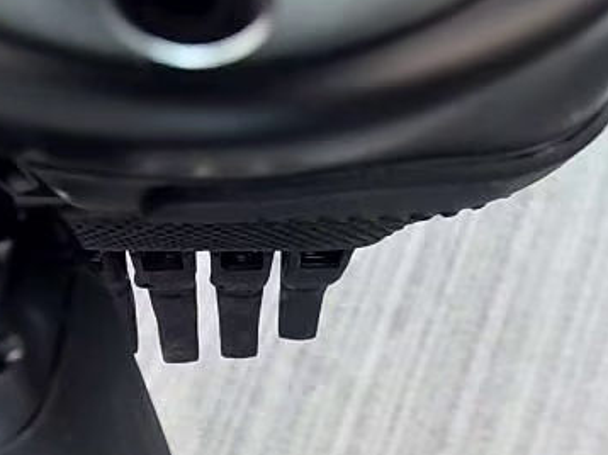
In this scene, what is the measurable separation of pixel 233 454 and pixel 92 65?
1.953 ft

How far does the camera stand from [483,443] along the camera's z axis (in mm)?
559

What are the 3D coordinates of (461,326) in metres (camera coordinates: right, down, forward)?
(0.174, 0.114, 0.595)

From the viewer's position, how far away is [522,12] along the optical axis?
0.05m

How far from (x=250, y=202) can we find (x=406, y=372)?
0.56 m

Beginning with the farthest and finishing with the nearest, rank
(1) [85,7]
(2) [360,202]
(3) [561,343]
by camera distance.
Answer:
(3) [561,343]
(2) [360,202]
(1) [85,7]

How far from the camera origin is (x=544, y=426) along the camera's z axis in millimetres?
560

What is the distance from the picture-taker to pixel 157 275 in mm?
127

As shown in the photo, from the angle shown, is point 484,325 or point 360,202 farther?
point 484,325

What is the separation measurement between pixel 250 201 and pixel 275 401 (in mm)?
556

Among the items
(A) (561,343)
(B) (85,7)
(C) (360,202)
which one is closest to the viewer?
(B) (85,7)

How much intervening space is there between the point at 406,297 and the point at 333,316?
0.281 ft

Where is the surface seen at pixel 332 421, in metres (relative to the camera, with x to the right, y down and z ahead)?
(0.032, 0.222, 0.571)

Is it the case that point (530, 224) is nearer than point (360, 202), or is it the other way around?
point (360, 202)

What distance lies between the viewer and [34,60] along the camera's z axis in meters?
0.05

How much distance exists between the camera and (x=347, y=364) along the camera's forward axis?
589 mm

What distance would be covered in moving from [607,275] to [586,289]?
0.03m

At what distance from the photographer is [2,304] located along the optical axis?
0.166 ft

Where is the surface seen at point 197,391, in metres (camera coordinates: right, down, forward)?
(-0.129, 0.200, 0.596)

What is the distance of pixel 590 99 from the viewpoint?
0.06 metres

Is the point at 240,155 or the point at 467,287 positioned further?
the point at 467,287

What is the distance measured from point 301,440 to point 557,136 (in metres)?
0.56

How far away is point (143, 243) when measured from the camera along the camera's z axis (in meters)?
0.09
